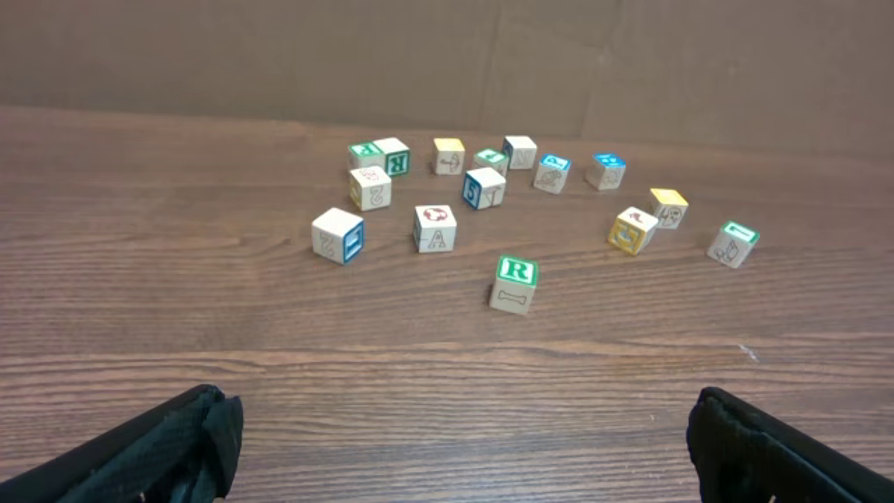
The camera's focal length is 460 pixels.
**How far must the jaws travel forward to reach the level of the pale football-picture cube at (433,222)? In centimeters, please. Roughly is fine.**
28 cm

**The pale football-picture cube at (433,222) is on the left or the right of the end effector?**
Left

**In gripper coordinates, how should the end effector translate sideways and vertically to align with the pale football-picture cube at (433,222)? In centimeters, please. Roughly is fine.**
1 cm left, 7 cm down

